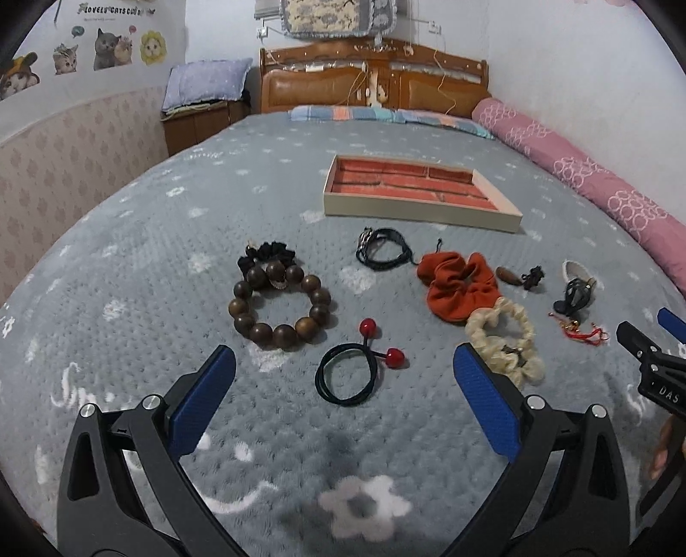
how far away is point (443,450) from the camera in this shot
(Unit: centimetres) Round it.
14
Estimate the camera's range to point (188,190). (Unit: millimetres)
484
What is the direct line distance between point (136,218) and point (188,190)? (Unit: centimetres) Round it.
14
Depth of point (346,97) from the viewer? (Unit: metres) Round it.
1.59
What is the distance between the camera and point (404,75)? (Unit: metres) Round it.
1.54
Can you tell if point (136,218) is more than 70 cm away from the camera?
No.
